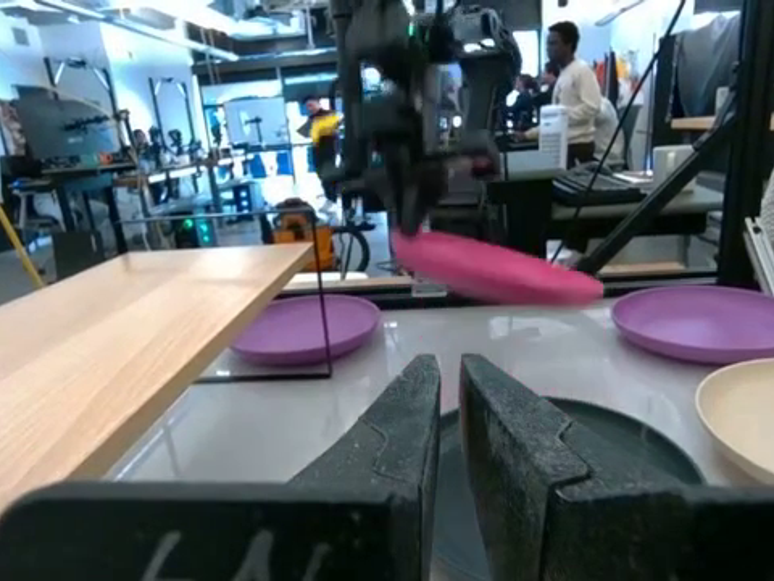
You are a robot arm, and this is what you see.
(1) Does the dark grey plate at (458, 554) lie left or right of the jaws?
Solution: right
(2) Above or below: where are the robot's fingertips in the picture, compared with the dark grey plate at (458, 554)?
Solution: above
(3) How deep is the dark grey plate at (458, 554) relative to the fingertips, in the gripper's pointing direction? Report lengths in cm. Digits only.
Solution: 15.5
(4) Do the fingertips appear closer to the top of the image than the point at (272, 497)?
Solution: yes
